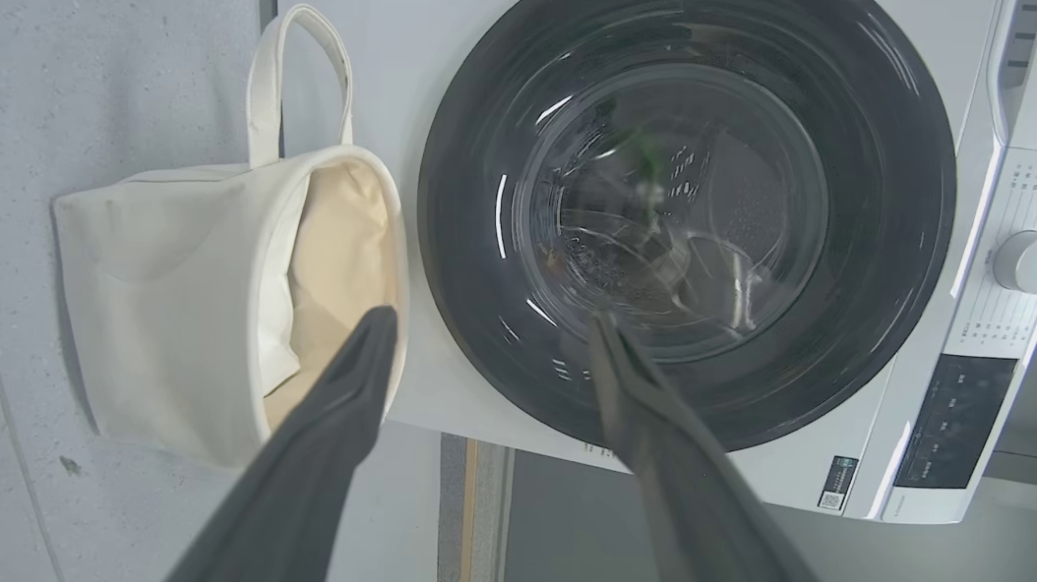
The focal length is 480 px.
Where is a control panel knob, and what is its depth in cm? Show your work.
Position in the image: (1027, 260)
Edge pixels: (1016, 290), (1035, 231)
Apparent size = √((1035 - 1016)² + (290 - 231)²) = 62 px
Physical size ≈ 5.7 cm
Depth = focal length · physical size / apparent size = 480 · 5.7 / 62 = 44.1 cm
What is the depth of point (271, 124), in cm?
36.1
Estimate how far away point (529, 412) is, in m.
0.555
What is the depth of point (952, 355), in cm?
47.0
